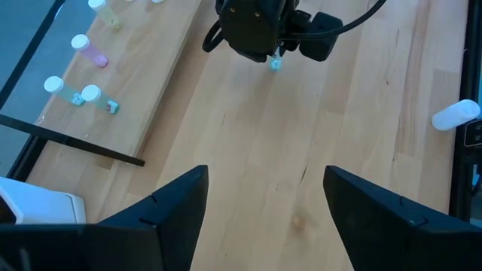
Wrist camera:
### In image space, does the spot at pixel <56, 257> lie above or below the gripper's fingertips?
In the camera image, the spot at pixel <56, 257> is below the gripper's fingertips.

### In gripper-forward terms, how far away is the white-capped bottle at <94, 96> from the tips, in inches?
Roughly 10 in ahead of the tips.

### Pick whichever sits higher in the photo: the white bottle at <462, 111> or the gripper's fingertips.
The white bottle at <462, 111> is higher in the photo.

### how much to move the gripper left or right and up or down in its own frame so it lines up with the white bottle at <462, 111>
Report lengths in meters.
Move 0.32 m right and 0.03 m down.

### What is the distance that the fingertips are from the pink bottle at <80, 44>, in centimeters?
Distance is 43 cm.

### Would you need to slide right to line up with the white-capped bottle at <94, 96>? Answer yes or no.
no

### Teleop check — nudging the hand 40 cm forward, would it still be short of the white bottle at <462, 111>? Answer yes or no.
no

